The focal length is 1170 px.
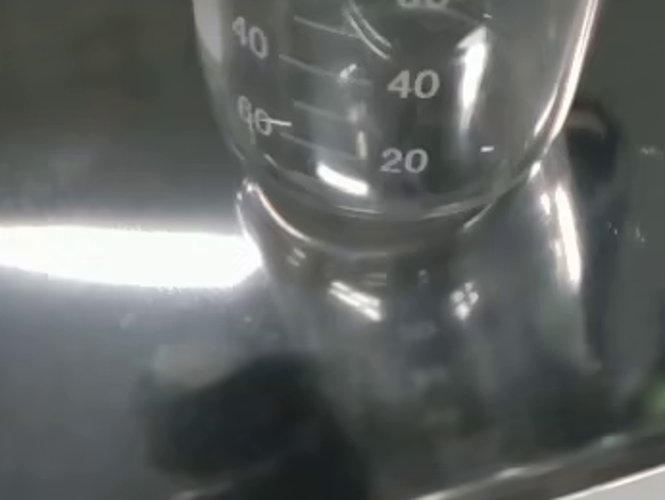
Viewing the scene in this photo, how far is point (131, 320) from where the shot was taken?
6.04 inches

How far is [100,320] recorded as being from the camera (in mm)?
154

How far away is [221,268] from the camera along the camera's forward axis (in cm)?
15.7

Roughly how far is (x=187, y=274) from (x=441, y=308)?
34mm

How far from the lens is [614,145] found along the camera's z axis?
16.2 cm

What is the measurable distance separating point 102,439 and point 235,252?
1.22 inches

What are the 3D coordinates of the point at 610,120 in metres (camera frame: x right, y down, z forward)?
(0.039, -0.018, 0.165)

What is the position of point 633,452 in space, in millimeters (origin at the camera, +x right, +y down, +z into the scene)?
(36, 24, 137)

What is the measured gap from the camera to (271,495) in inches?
5.41

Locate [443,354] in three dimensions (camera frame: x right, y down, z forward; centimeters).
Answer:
(1.4, 1.3, 14.6)

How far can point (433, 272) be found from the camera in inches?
6.02

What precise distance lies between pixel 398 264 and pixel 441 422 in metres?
0.023

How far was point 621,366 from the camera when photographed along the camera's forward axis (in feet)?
0.469

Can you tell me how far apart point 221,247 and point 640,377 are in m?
0.057

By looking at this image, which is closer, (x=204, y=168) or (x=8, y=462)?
(x=8, y=462)

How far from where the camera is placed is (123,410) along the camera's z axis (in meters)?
0.146

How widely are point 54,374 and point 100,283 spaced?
14mm

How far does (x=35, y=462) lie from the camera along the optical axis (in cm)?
14.3

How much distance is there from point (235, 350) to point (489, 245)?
3.6cm

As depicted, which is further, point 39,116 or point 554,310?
point 39,116
